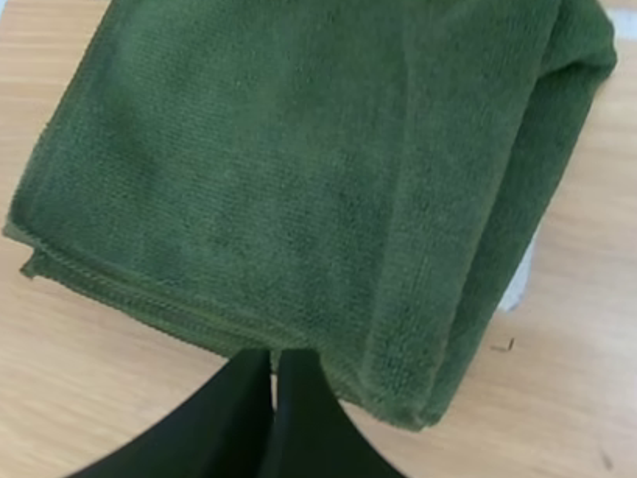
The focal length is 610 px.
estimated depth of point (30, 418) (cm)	28.4
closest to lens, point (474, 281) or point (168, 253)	point (474, 281)
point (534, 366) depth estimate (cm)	21.5
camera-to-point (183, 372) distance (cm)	26.3
